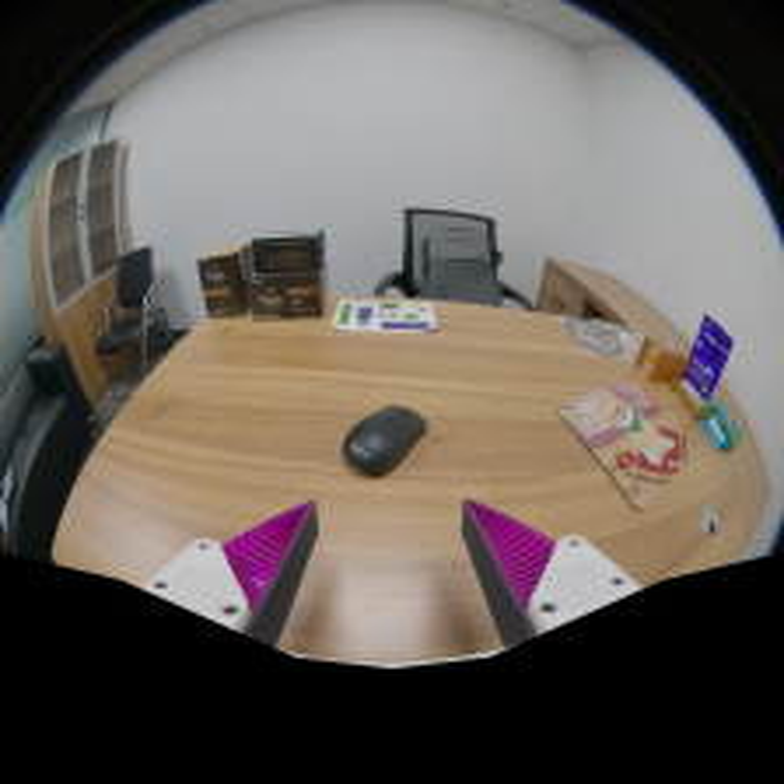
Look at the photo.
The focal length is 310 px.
gripper aperture needed for the black mouse?
5.6 cm.
How far is the black mouse from me, looking through this camera?
31.2 cm.
